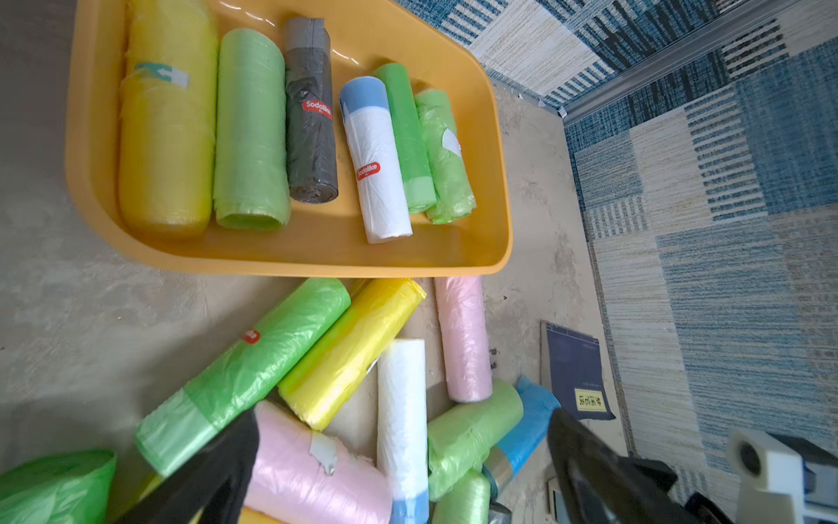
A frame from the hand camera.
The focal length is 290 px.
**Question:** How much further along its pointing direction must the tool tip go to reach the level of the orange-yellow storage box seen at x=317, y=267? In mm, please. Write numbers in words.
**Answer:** one hundred six millimetres

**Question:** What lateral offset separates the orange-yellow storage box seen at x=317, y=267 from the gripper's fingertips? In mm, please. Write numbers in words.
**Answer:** left fifty-seven millimetres

